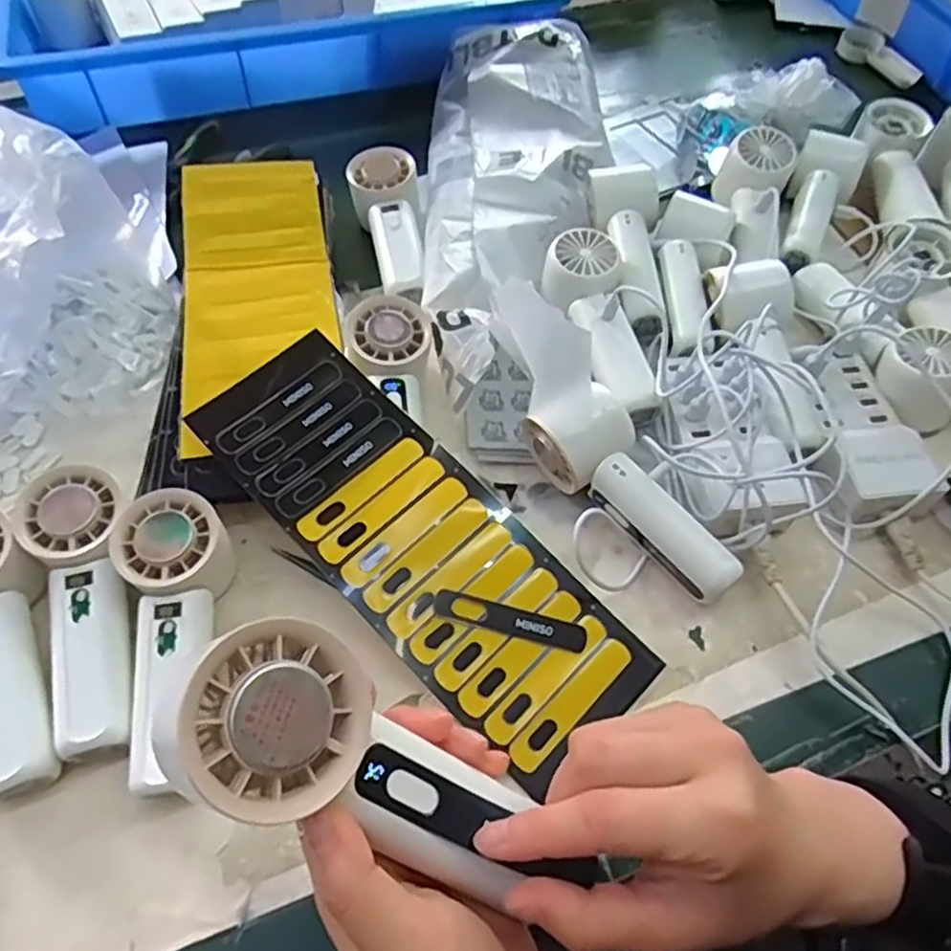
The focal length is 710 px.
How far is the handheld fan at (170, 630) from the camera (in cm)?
38.6
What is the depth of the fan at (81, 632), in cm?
39.0
